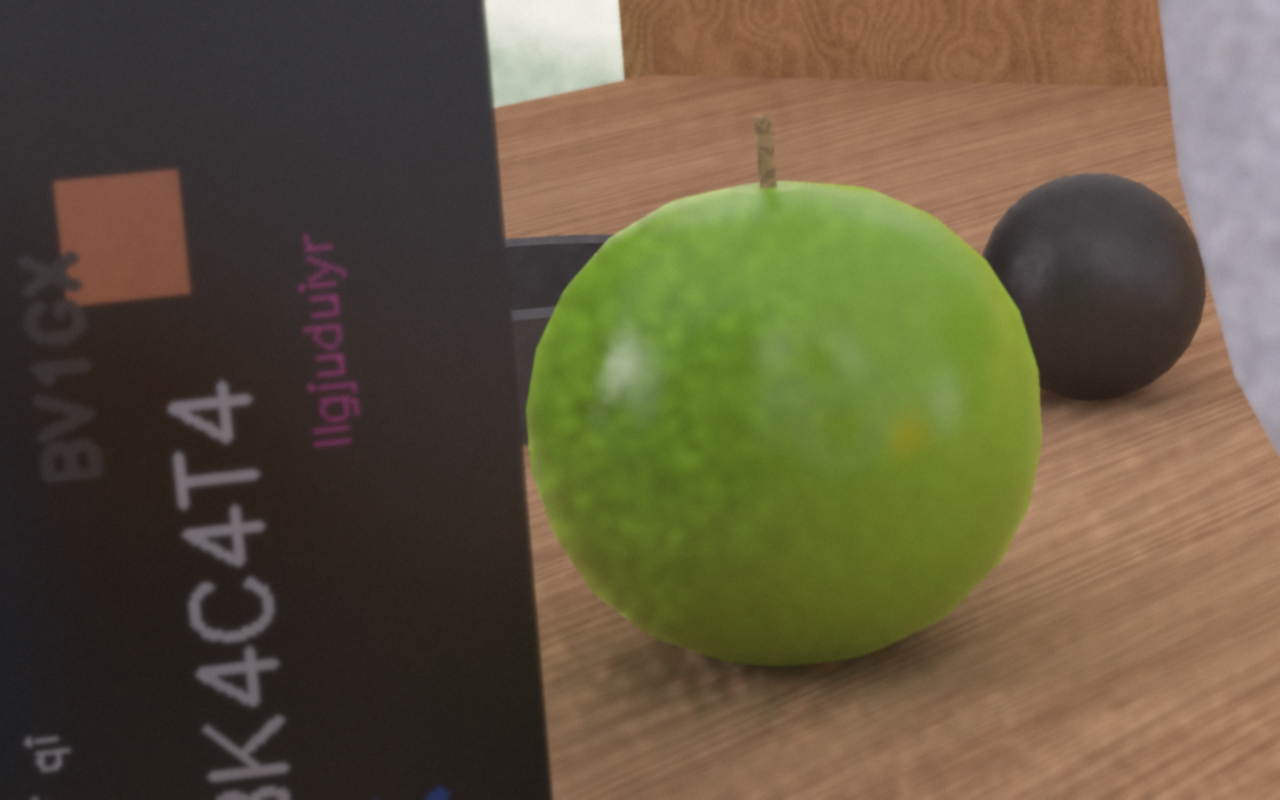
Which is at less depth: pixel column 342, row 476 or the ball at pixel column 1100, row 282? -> pixel column 342, row 476
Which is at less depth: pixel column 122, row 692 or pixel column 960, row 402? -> pixel column 122, row 692
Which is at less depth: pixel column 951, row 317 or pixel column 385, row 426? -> pixel column 385, row 426
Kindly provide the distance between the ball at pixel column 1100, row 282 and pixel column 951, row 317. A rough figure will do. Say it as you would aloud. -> sixteen centimetres
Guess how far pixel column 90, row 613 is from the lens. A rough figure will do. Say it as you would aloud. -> thirty-three centimetres
